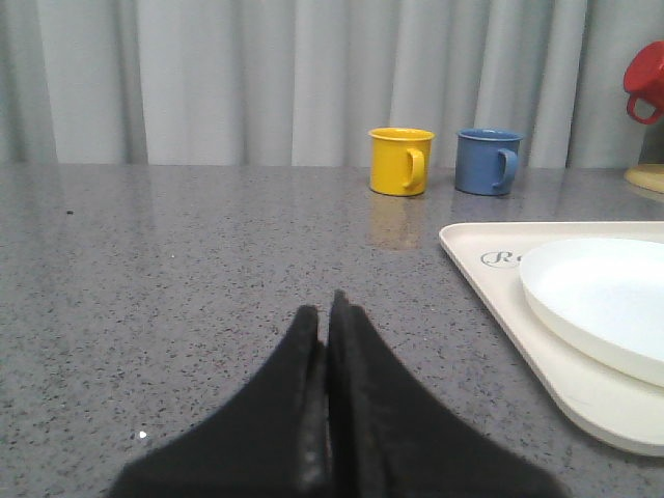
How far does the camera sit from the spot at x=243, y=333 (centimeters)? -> ~30.0 centimeters
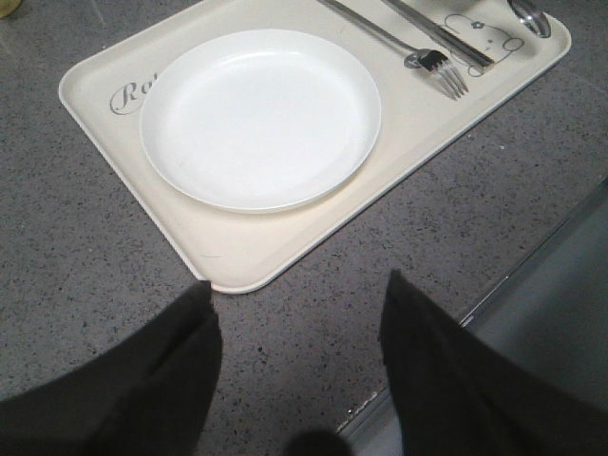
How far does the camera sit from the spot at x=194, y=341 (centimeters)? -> ~9.5 centimeters
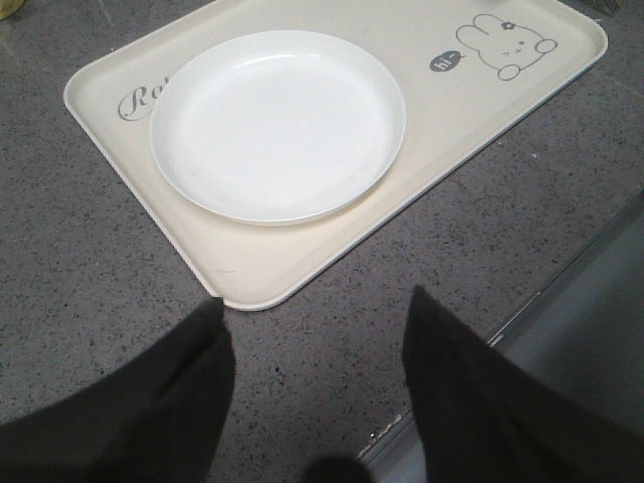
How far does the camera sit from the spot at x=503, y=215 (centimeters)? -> ~32.5 centimeters
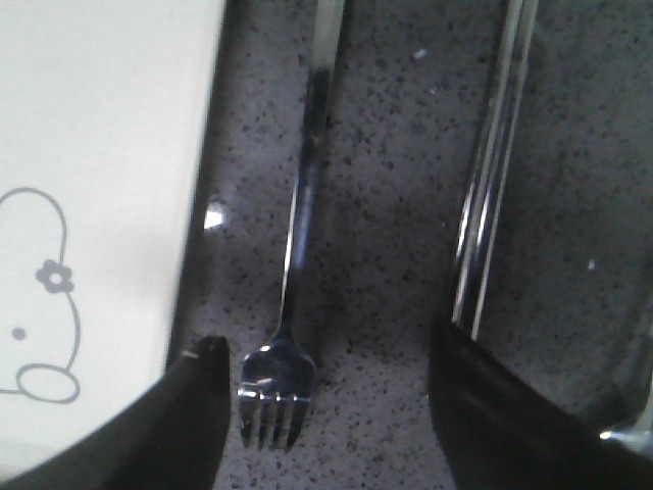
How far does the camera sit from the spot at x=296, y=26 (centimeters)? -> ~15.6 centimeters
